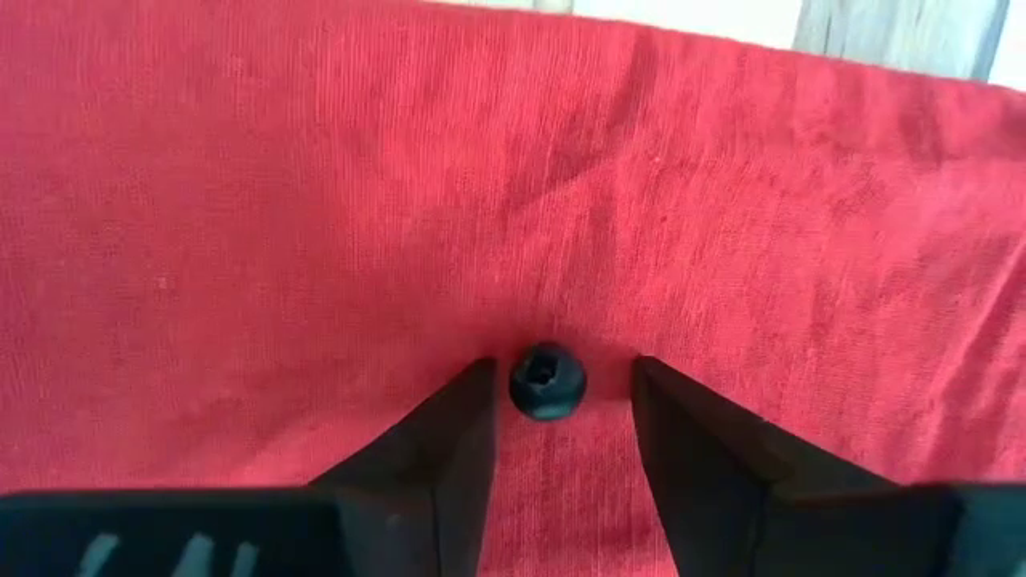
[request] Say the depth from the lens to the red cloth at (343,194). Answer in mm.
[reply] 89 mm.
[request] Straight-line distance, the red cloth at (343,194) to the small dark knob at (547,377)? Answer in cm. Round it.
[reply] 5 cm.
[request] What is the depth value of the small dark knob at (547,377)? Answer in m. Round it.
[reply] 0.10 m.
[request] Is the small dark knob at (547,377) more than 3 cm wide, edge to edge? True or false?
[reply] False.
